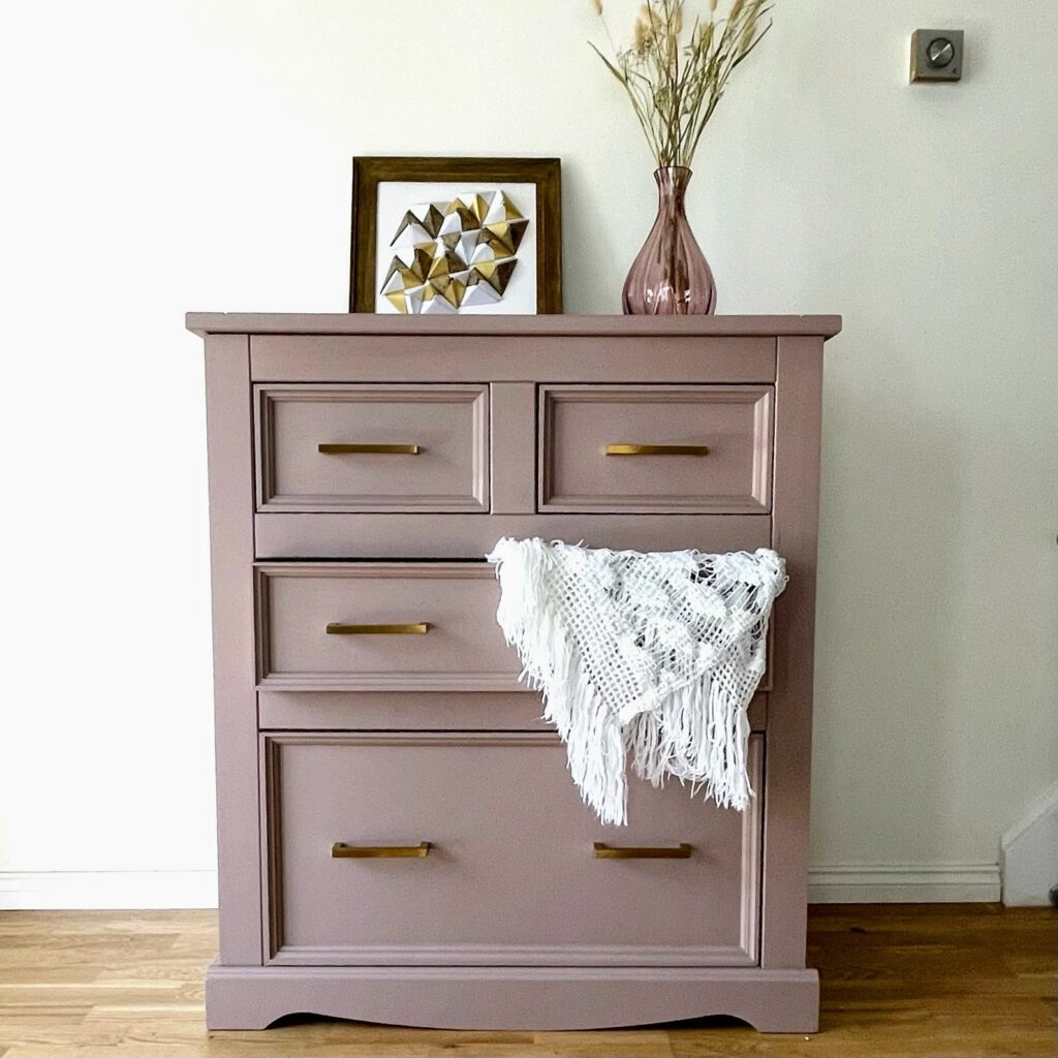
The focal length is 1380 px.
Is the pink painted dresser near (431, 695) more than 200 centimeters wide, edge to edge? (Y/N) N.
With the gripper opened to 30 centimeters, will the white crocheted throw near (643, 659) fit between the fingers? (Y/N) N.
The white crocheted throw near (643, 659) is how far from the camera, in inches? 74.7 inches.
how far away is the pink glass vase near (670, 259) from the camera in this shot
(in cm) 213.4 centimeters.
